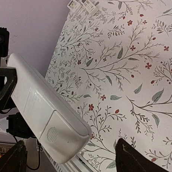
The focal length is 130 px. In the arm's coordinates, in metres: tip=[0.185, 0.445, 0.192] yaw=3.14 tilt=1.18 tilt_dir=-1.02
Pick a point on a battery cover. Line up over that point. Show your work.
Battery cover: pixel (57, 133)
Going straight down, the gripper lands at: (70, 147)
Offset right in the picture ≈ -0.005 m
Offset up in the picture ≈ 0.012 m
Picture right, in the arm's axes = (cos(yaw), sin(yaw)) = (cos(3.14), sin(3.14)) = (-1.000, 0.002)
Picture up, in the arm's axes = (-sin(yaw), cos(yaw)) = (-0.002, -1.000)
Move = offset right × picture right + offset up × picture up = -0.005 × (-1.000, 0.002) + 0.012 × (-0.002, -1.000) = (0.005, -0.012) m
New position = tip + move = (0.185, 0.445) + (0.005, -0.012) = (0.190, 0.433) m
Length of the move = √(0.005² + (-0.012)²) = 0.013 m
Lined up before the move (within 0.02 m)? 0.013 < 0.02, so yes
